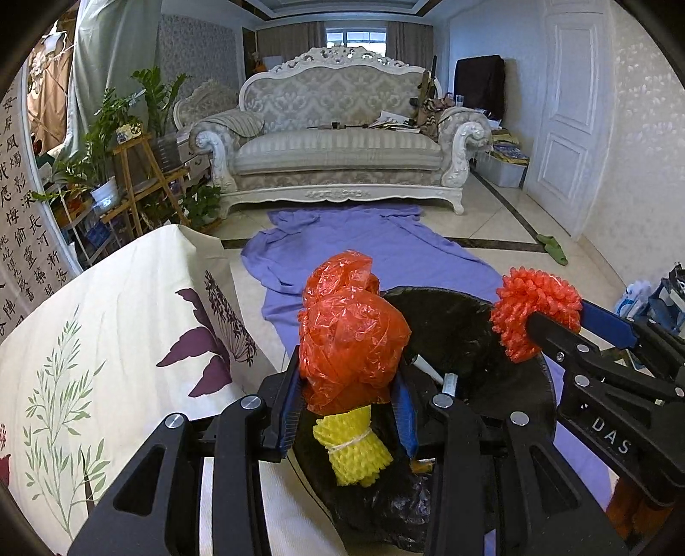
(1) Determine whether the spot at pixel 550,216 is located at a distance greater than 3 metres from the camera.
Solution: no
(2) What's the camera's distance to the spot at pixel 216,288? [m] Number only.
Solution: 0.32
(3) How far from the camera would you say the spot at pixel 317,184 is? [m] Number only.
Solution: 1.51
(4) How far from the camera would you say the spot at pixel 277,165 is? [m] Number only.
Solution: 1.40
